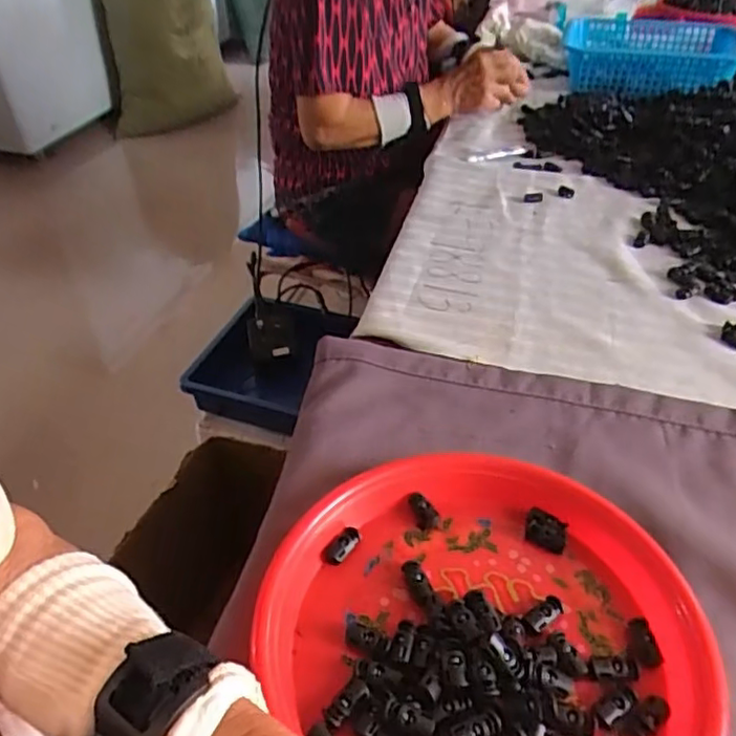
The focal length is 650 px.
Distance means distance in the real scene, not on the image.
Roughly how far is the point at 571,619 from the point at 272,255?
3.033 ft

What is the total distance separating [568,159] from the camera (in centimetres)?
95.1

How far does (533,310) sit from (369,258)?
0.532 m

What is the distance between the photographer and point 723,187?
2.612 feet

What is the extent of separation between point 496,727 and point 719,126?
0.810 metres

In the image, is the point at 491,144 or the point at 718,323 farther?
the point at 491,144

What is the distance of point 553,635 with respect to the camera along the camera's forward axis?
384 millimetres

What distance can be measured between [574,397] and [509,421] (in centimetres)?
6.3

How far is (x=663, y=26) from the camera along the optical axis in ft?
3.938

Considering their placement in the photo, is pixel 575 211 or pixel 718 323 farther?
pixel 575 211

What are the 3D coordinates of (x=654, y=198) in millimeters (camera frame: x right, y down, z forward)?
(360, -213, 818)

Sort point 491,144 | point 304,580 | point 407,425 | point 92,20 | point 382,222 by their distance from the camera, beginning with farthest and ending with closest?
point 92,20
point 382,222
point 491,144
point 407,425
point 304,580

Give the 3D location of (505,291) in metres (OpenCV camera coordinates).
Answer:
(0.143, -0.079, 0.673)

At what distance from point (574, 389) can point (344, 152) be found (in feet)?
2.106

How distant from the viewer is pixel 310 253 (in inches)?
46.33

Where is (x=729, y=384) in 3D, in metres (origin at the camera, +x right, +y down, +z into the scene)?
(0.318, 0.014, 0.571)

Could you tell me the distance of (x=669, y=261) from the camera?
0.717m

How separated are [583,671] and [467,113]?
2.862 ft

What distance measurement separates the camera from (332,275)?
113.5 centimetres

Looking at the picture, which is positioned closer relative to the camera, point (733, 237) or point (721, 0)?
point (733, 237)

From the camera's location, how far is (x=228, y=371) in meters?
1.028

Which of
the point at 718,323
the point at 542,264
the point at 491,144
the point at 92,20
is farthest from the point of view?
the point at 92,20

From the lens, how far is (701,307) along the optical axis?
0.650 m
